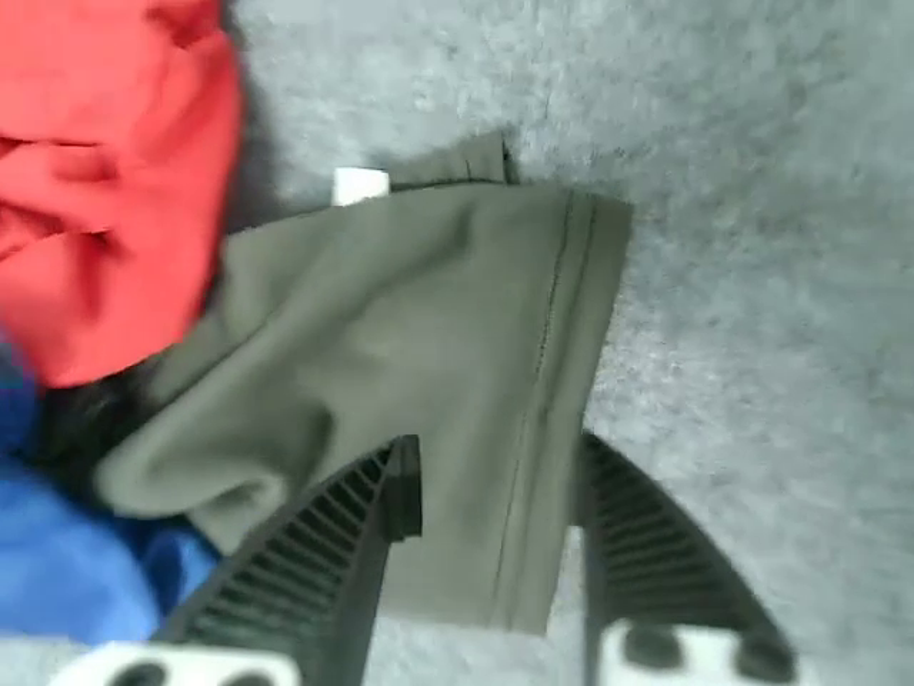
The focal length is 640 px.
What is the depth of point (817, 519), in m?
0.201
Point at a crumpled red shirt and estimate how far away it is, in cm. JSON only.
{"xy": [116, 157], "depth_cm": 18.1}
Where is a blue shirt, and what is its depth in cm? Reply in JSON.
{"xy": [59, 573], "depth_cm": 19.6}
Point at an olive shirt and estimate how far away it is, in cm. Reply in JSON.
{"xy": [413, 329], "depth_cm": 19.5}
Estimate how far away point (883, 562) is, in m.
0.200
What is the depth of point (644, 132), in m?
0.191
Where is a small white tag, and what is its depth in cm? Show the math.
Position in the image: (359, 185)
Endpoints: (333, 186), (389, 186)
Size in the image = 389 - 333 = 56 px
Actual size ≈ 1.7 cm
Distance from the camera = focal length × actual size / size in the image = 640 × 1.7 / 56 = 19.4 cm
